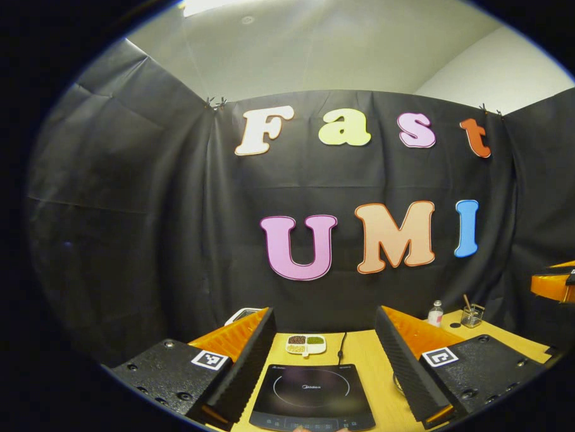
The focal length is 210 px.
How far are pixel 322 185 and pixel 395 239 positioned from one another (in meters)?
0.363

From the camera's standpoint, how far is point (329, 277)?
72.1 centimetres

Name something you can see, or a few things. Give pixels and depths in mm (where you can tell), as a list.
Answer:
- glass jar [472,316]
- induction cooktop [314,398]
- wooden worktop [362,353]: 520 mm
- small bottle [436,314]: 492 mm
- small sectioned dish [305,344]: 625 mm

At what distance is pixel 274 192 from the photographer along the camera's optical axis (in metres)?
0.799

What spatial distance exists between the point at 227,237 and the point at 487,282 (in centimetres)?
128.6

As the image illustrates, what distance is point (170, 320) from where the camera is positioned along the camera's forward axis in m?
0.594

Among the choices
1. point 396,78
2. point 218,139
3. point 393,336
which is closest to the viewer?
point 393,336

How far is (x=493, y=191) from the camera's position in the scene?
572 mm

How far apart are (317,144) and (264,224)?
0.432m

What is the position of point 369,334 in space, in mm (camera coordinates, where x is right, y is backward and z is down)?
(311, -649, 563)

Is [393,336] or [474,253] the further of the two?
[474,253]

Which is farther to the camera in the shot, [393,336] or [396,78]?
[396,78]

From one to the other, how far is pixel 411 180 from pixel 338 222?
35.8cm

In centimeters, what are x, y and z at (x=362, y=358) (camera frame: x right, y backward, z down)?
(22.3, -48.9, 55.7)

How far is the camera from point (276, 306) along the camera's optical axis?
765 mm

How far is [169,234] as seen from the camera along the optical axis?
685mm

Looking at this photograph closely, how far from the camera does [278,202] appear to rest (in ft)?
2.591

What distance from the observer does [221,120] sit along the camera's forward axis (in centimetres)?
93.7
